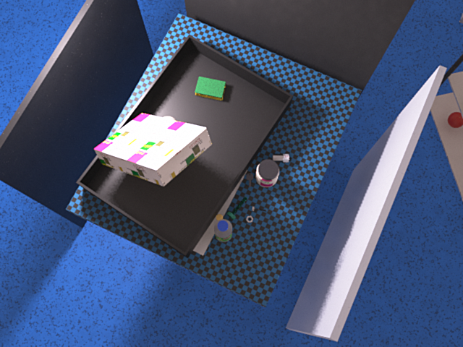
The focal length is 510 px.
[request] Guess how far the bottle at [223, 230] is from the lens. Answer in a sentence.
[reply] The estimated depth of the bottle at [223, 230] from the camera is 1.42 m.
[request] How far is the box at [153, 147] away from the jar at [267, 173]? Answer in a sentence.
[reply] The straight-line distance between the box at [153, 147] and the jar at [267, 173] is 0.35 m.
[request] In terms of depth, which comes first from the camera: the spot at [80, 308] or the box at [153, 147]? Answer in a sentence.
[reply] Out of the spot at [80, 308] and the box at [153, 147], closest to the camera is the box at [153, 147].
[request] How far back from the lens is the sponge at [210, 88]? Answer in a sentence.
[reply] The sponge at [210, 88] appears at a camera distance of 1.66 m.
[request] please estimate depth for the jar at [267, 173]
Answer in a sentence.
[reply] The depth at the jar at [267, 173] is 1.52 m.
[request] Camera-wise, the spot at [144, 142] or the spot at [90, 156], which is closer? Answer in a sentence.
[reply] Comparing how far the spot at [144, 142] and the spot at [90, 156] are from the camera, the nearer is the spot at [144, 142].
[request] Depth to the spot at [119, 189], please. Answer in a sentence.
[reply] The spot at [119, 189] has a depth from the camera of 1.60 m.
